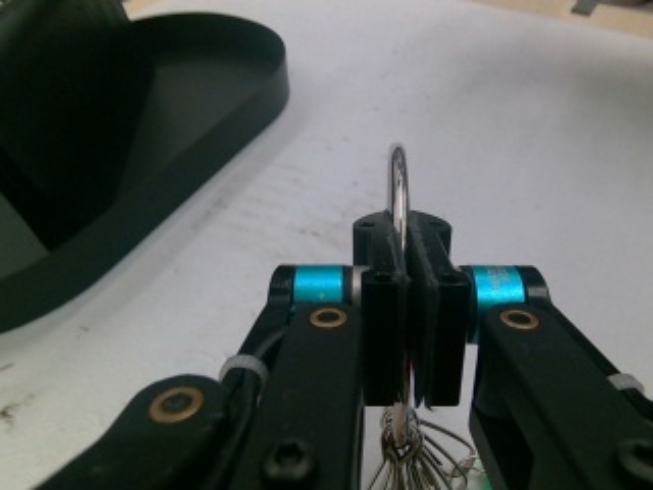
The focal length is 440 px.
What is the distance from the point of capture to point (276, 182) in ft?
0.881

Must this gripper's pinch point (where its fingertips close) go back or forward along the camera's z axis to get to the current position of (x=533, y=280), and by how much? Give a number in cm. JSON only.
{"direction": "back", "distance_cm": 2.9}

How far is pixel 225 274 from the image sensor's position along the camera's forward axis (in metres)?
0.225

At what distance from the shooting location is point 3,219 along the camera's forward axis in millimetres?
259

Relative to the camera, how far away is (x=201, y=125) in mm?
311

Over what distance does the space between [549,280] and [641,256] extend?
5.6 centimetres

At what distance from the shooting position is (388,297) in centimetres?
8.2

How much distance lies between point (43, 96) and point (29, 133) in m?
0.024

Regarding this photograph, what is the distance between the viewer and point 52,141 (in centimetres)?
21.6

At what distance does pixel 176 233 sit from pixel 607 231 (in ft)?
0.769

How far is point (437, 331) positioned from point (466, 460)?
4.13 inches

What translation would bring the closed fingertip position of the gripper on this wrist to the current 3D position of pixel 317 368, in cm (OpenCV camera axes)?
(-1.9, 1.0, -5.0)

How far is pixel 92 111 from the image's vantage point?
0.256 meters

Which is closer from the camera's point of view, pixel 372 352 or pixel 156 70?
pixel 372 352

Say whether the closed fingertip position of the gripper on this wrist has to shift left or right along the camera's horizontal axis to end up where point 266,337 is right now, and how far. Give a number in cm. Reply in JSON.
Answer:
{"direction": "left", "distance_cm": 2.8}

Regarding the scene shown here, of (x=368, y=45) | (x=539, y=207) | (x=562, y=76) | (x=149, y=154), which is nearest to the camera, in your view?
(x=539, y=207)

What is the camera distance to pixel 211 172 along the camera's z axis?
0.270m

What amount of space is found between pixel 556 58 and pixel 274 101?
0.241 m

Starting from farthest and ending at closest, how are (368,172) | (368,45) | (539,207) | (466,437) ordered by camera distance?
(368,45)
(368,172)
(539,207)
(466,437)

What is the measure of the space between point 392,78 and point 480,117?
8.0 cm

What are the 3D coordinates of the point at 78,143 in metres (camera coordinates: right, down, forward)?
(-0.128, -0.052, 0.238)

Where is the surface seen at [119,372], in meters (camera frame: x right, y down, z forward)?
(-0.087, 0.054, 0.194)

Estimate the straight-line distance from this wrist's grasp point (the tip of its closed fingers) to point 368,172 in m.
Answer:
0.167

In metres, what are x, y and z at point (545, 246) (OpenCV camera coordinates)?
(0.116, 0.001, 0.226)

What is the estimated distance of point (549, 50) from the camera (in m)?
0.367

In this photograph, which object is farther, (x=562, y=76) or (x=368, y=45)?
(x=368, y=45)
